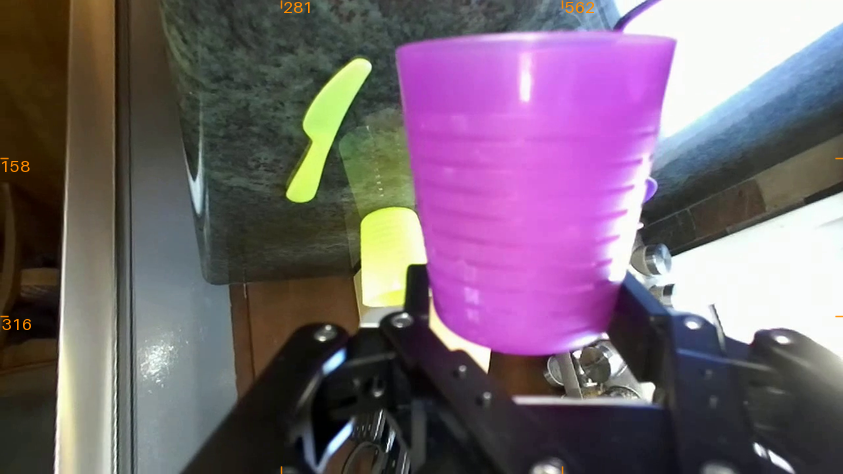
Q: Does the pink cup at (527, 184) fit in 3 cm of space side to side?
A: No
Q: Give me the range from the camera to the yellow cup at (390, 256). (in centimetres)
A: 44.7
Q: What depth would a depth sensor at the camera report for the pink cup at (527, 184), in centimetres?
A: 11.3
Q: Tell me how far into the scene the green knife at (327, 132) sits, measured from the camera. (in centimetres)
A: 31.9
